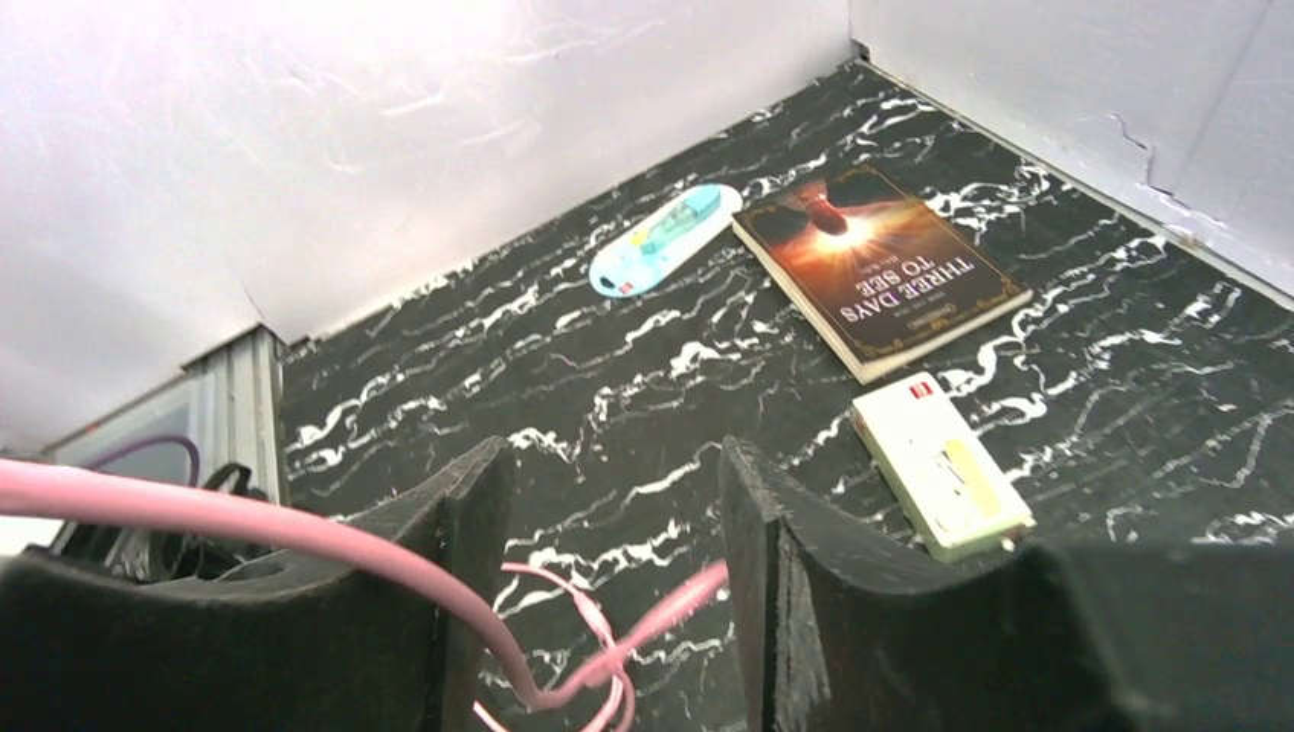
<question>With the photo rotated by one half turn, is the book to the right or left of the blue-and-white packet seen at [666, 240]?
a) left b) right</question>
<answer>a</answer>
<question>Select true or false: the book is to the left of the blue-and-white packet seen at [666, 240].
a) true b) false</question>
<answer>b</answer>
